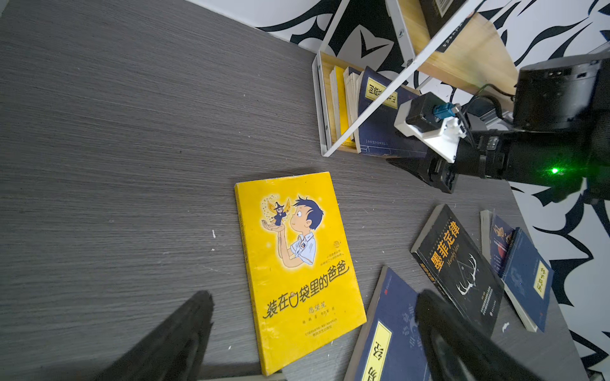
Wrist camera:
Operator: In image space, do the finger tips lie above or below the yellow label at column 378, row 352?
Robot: Above.
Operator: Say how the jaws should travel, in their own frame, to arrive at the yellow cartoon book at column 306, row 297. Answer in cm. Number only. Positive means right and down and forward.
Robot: -0.7, 16.2, 12.5
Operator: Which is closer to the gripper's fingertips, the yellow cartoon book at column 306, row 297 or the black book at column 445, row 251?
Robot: yellow cartoon book
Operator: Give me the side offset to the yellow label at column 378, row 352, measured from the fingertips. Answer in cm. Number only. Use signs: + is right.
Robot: 9.4
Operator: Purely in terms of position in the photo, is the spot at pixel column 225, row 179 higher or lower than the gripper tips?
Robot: Higher.
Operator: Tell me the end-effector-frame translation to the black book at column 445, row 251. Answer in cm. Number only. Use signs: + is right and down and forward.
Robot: 26.7, 21.7, 25.5
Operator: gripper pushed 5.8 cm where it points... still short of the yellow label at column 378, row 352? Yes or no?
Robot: Yes.
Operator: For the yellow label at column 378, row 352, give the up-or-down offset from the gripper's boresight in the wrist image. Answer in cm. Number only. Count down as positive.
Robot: 24.7
